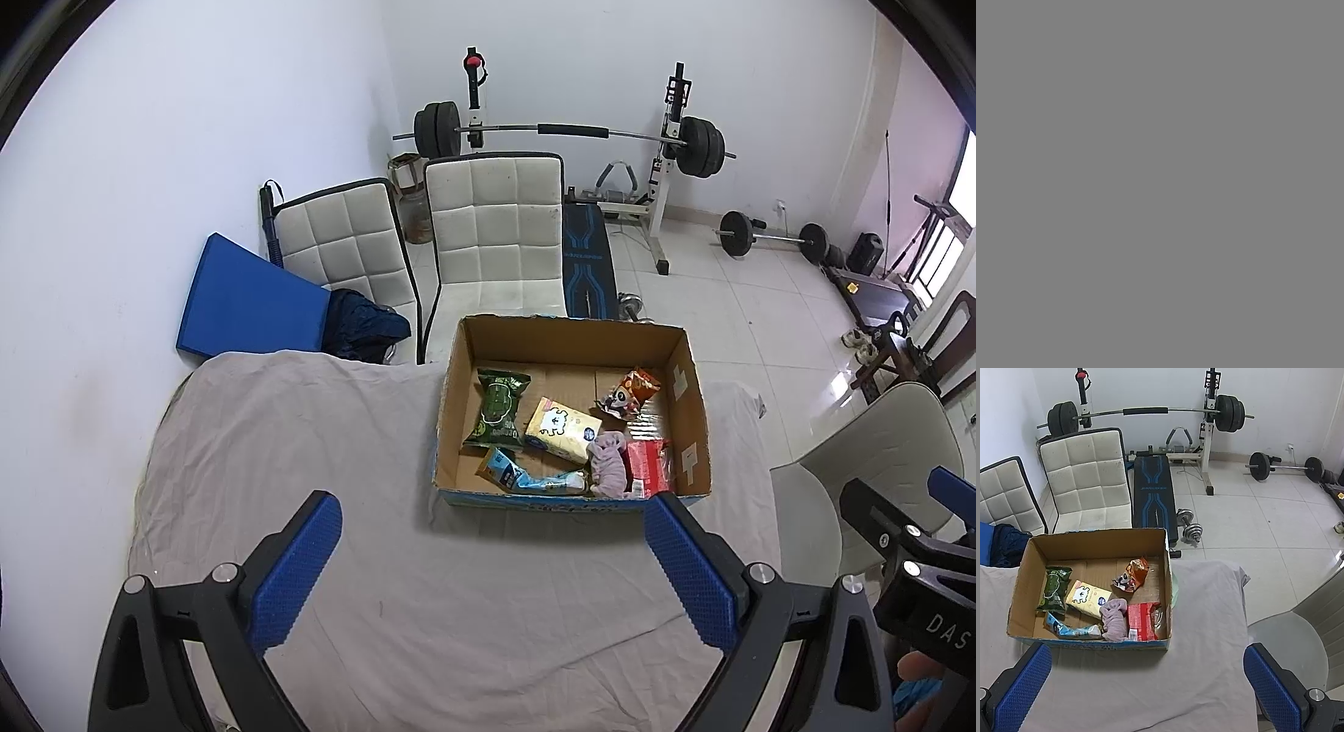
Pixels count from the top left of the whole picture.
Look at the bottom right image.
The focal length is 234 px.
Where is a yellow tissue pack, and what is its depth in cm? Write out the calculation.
Position in the image: (1088, 600)
Endpoints: (1082, 613), (1093, 586)
Span in the image = sqrt((1093 - 1082)^2 + (613 - 586)^2) = 29 px
Physical span: about 6.6 cm
Distance = focal length * physical span / span in the image = 234 * 6.6 / 29 = 53.3 cm
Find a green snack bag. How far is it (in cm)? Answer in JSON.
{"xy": [1054, 588], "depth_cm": 52.5}
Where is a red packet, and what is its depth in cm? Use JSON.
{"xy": [1143, 622], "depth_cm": 49.1}
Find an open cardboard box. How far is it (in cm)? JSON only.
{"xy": [1024, 578], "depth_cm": 50.0}
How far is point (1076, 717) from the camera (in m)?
0.41
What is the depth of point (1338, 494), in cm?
179.6
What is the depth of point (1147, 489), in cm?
163.5
